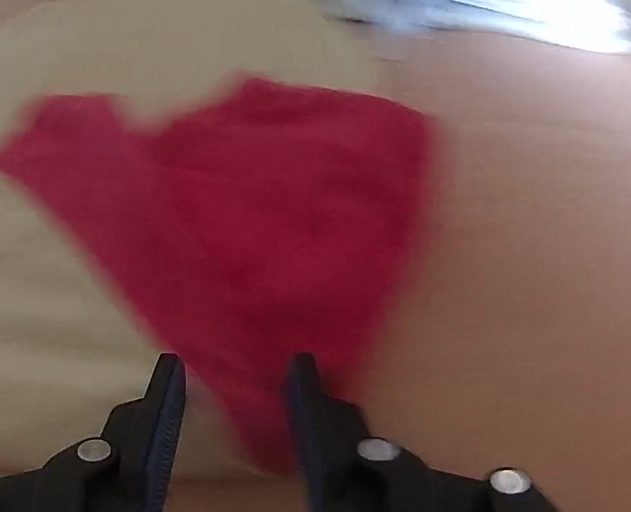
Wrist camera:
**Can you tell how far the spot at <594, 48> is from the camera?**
10.6 inches

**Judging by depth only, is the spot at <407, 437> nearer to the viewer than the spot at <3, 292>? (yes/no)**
yes

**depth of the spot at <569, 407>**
5.4 inches

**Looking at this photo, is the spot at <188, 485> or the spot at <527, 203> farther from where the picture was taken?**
the spot at <527, 203>

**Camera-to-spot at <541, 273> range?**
6.6 inches

